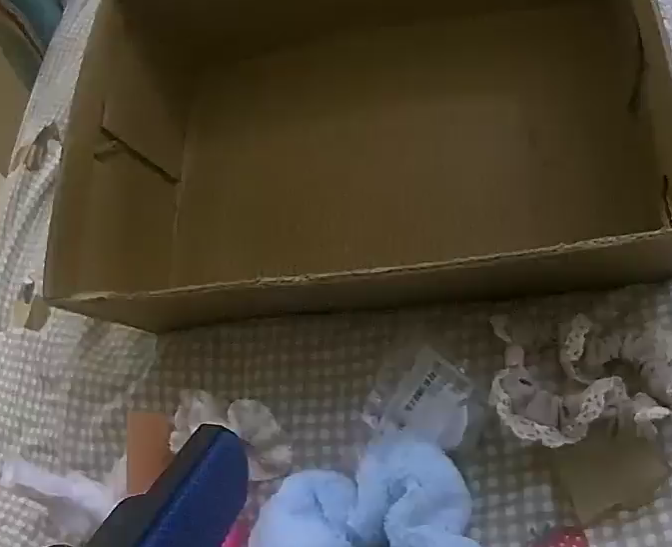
Between the open cardboard box at x=270, y=286 and point x=257, y=243, the greater distance from the camera belongs to point x=257, y=243.
Seen from the camera, the white barcode label at x=426, y=400 lies at a depth of 24.2 cm.
The z-distance from the camera to point x=197, y=494 is 9.8 cm.
Looking through the camera, point x=560, y=167 is about 29.3 cm away.
